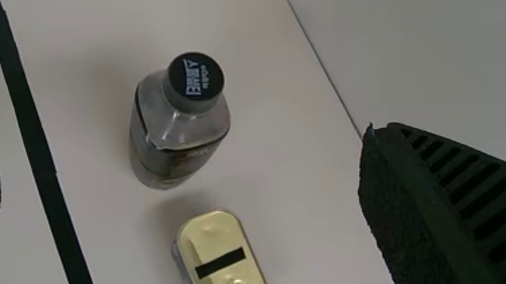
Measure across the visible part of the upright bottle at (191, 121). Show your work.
Real span ~ 7.6 cm
Opposite edges: (131, 121), (230, 121)
Apparent span = 230 - 131 = 99 px
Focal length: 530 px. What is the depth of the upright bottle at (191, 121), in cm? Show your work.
Depth = focal length * real span / apparent span = 530 * 7.6 / 99 = 40.7 cm
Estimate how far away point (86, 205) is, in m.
0.467
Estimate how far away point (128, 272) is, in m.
0.450
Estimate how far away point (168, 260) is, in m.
0.463
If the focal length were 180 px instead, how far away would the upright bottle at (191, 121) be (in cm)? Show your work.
Depth = focal length * real span / apparent span = 180 * 7.6 / 99 = 13.8 cm
